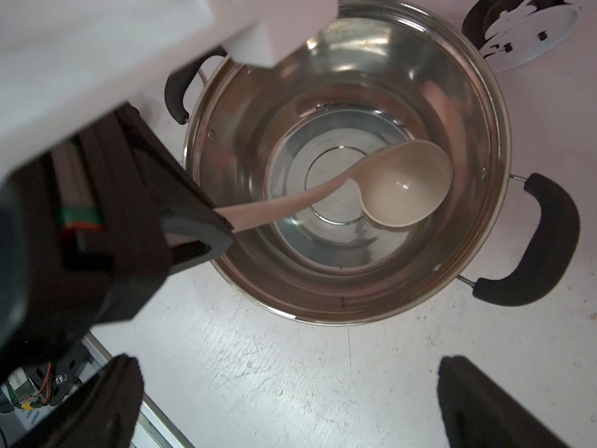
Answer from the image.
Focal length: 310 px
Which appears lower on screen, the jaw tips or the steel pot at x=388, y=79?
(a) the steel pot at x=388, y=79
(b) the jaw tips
b
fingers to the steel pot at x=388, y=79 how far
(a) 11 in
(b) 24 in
a
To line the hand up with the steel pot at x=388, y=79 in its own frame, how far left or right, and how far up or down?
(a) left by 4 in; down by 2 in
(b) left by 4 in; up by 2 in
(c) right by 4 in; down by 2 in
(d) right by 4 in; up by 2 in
d
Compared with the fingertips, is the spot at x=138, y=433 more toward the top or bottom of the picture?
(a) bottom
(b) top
a
